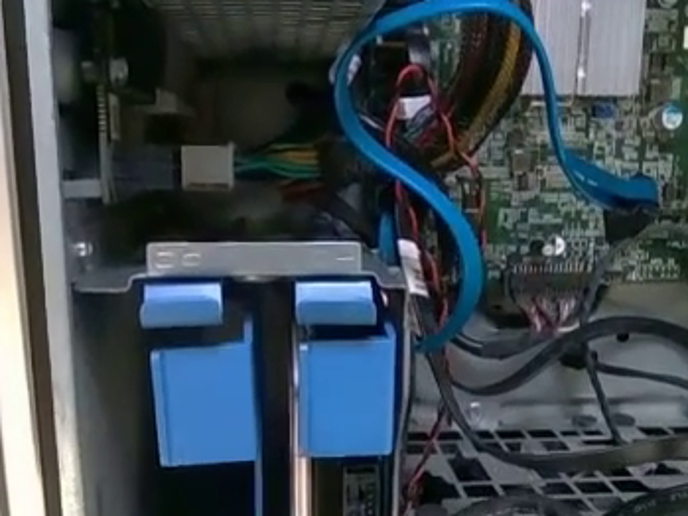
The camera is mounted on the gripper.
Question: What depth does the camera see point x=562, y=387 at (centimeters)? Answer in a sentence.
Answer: Point x=562, y=387 is at a depth of 32.6 cm.

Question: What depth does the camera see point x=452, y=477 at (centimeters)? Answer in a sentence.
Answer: Point x=452, y=477 is at a depth of 26.9 cm.

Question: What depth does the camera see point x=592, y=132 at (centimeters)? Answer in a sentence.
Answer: Point x=592, y=132 is at a depth of 30.3 cm.

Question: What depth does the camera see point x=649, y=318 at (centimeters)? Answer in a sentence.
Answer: Point x=649, y=318 is at a depth of 32.6 cm.

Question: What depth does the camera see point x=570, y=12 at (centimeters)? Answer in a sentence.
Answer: Point x=570, y=12 is at a depth of 29.0 cm.

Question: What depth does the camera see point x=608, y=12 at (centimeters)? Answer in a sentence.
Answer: Point x=608, y=12 is at a depth of 29.2 cm.

